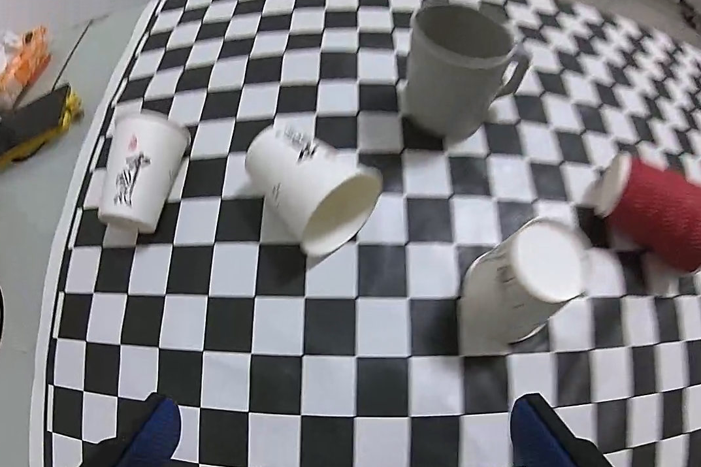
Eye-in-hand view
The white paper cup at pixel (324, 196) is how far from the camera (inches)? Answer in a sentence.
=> The estimated depth of the white paper cup at pixel (324, 196) from the camera is 9.9 inches.
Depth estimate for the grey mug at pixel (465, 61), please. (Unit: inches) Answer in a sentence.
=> The grey mug at pixel (465, 61) lies at roughly 9.7 inches from the camera.
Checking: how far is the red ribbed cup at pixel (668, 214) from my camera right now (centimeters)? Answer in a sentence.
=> Measured from the camera, the red ribbed cup at pixel (668, 214) is 24.7 centimeters away.
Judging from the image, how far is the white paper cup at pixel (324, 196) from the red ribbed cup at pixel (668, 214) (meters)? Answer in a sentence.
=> The red ribbed cup at pixel (668, 214) lies at a distance from the white paper cup at pixel (324, 196) of about 0.279 meters.
